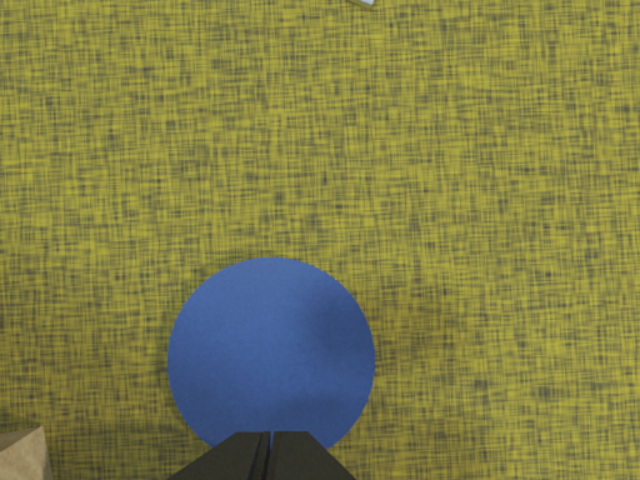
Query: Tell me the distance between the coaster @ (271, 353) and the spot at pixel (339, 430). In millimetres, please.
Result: about 51 millimeters
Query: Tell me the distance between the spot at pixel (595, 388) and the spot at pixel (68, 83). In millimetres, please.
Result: about 309 millimeters
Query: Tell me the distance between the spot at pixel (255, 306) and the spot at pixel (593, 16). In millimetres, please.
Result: about 226 millimeters
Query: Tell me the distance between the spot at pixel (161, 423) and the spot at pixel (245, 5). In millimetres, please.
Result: about 216 millimeters
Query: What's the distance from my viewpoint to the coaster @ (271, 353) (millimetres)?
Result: about 234 millimeters
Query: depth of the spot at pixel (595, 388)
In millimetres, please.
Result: about 238 millimeters
